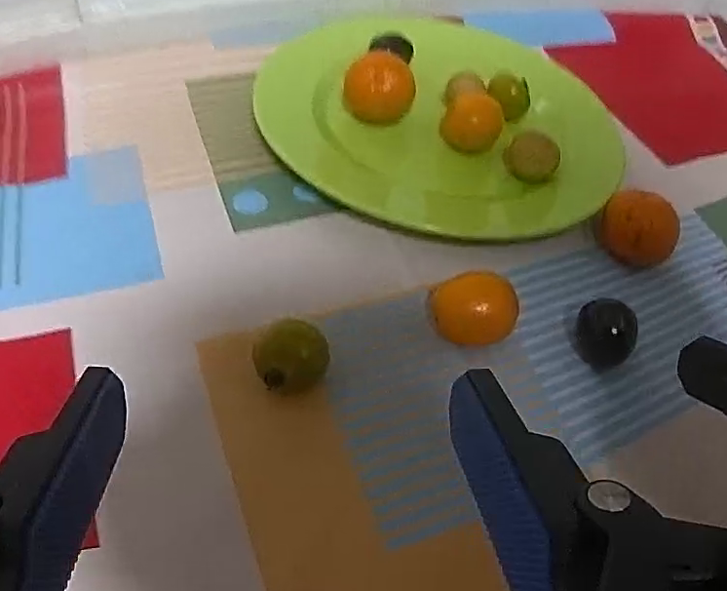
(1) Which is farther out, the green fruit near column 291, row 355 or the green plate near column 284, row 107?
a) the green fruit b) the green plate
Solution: b) the green plate
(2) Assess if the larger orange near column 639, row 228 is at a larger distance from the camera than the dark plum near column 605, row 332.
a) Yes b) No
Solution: a) Yes
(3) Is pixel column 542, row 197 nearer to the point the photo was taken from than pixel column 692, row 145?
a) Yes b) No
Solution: a) Yes
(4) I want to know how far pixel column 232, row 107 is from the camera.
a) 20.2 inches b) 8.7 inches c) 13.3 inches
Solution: c) 13.3 inches
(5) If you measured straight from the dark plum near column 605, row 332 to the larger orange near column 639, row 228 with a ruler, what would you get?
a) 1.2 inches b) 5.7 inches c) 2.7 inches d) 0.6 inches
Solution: c) 2.7 inches
